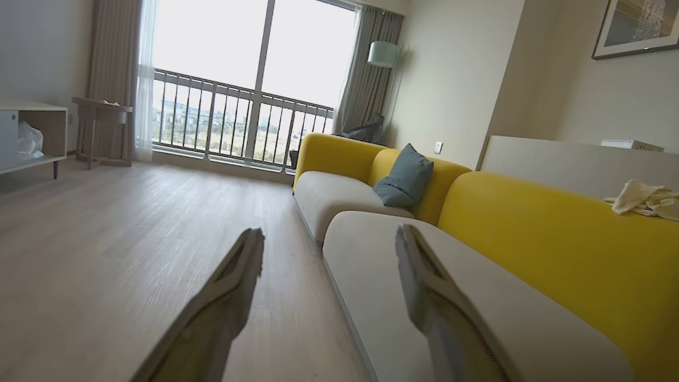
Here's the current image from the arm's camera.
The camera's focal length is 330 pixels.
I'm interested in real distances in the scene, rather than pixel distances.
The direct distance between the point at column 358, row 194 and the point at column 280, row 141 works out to 2.02 m.
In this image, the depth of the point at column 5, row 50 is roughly 1.91 m.
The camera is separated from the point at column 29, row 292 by 1.04 m.
